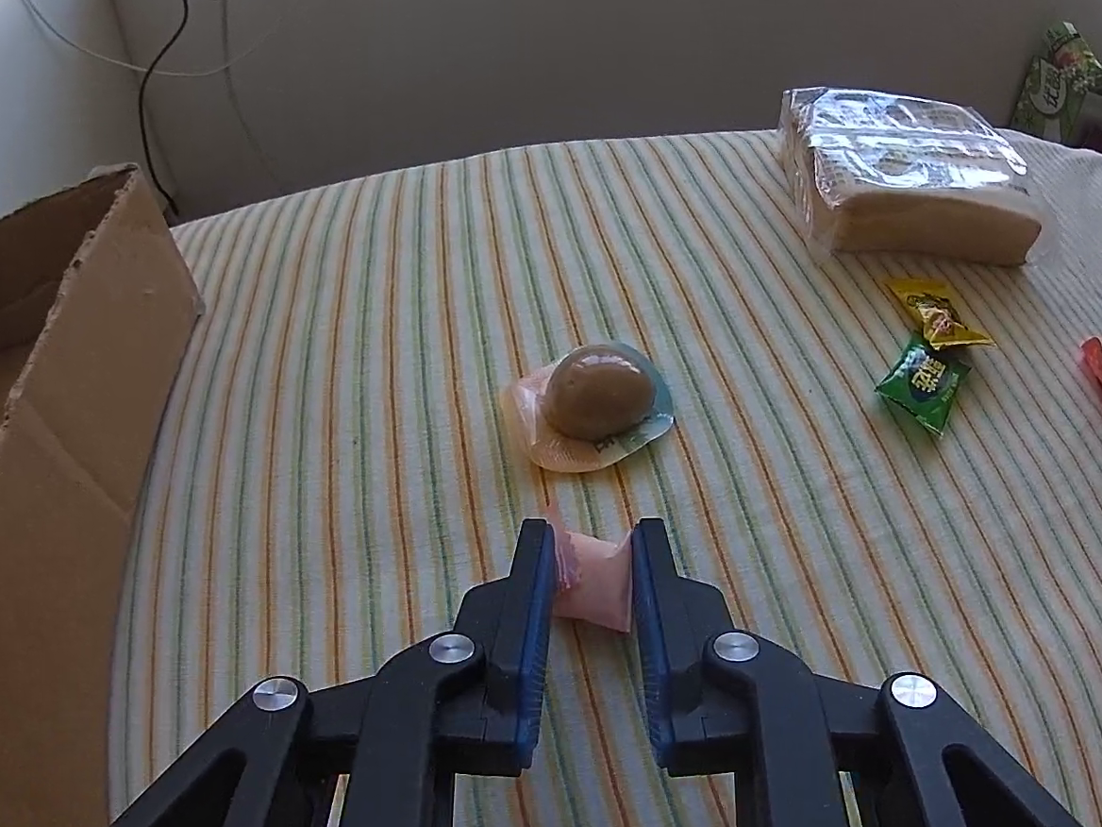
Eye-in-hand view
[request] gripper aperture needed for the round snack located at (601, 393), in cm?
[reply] 2.7 centimetres
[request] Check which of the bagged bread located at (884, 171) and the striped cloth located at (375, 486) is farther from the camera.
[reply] The bagged bread
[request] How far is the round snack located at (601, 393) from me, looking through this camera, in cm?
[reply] 14.6 centimetres
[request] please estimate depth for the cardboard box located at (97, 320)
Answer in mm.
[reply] 114 millimetres
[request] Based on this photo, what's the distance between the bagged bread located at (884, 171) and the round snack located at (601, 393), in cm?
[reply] 14.2 centimetres
